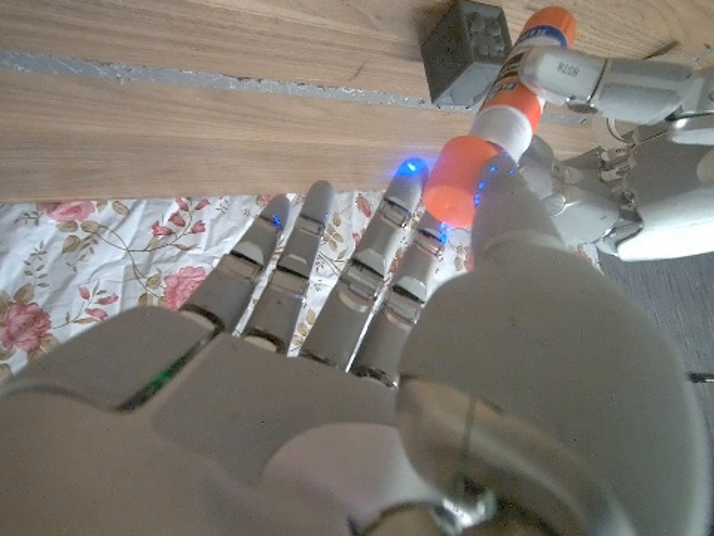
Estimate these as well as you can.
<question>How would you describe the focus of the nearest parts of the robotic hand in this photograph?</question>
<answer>The nearest parts of the hand appear somewhat soft and blurred.</answer>
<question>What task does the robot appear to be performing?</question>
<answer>Removing or replacing a glue stick's cap</answer>
<question>Range to the small grey block located at [463, 52]? I need it in cm. Return JSON.</question>
<answer>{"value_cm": 29}</answer>
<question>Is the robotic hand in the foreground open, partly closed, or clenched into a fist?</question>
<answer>Partly closed, with fingers mostly extended</answer>
<question>please estimate depth for pixel [121, 195]
I need it in cm. Return JSON.</question>
<answer>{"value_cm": 46}</answer>
<question>Depth check: is pixel [317, 70] in front of pixel [145, 149] from the camera's point of view? Return JSON.</question>
<answer>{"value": true}</answer>
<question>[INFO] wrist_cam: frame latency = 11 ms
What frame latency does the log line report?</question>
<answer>11 ms</answer>
